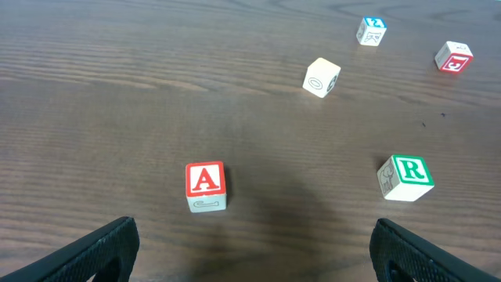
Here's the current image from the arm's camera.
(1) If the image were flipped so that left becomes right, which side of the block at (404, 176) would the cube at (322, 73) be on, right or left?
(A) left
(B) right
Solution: (B)
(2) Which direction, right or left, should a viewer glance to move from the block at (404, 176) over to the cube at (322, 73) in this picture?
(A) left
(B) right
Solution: (A)
